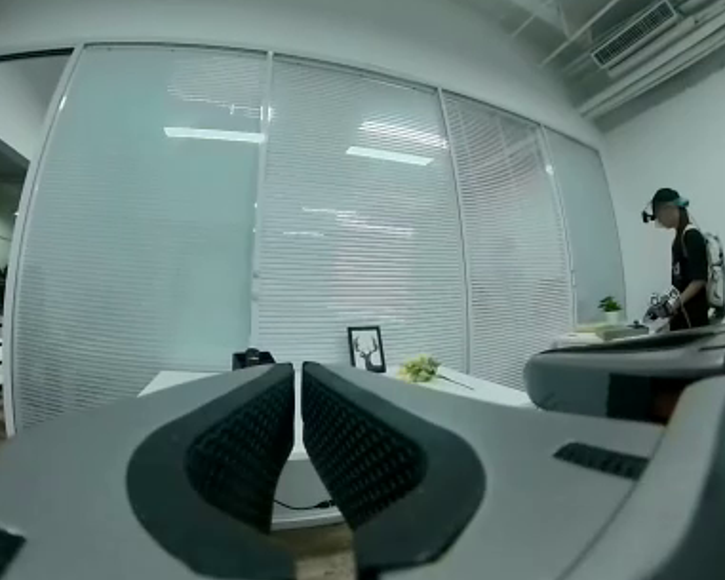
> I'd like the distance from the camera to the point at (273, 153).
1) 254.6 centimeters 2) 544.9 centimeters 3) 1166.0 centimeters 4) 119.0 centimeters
4
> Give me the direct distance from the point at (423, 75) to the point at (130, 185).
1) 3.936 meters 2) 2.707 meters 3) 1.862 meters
3
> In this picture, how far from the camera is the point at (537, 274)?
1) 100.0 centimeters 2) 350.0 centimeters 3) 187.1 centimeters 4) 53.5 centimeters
3
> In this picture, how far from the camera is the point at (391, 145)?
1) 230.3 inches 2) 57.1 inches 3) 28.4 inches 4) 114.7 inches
2
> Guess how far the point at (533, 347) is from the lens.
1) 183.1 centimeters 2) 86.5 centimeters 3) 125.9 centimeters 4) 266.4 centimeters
1
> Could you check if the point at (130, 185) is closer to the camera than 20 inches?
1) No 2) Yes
1
